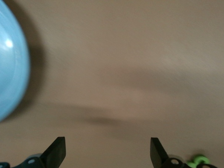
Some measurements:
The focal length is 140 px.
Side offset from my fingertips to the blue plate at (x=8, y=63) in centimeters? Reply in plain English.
13.8 cm to the left, approximately.

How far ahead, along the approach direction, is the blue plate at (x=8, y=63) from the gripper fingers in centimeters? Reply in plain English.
Around 4.0 cm forward.

